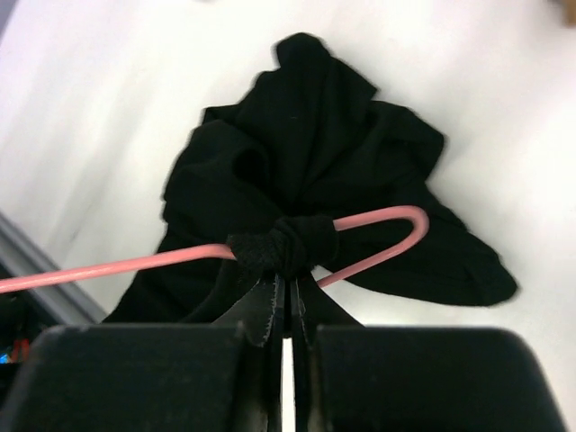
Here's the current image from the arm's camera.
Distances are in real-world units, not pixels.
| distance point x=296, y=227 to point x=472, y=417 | 10.4 centimeters |
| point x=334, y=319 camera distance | 8.4 centimeters |
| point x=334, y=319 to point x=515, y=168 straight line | 23.0 centimeters |
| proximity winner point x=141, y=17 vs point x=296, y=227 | point x=296, y=227 |
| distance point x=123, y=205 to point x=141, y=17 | 21.4 centimeters |
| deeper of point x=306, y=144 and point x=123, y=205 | point x=123, y=205 |
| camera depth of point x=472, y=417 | 2.9 centimeters |
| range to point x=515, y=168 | 24.8 centimeters |
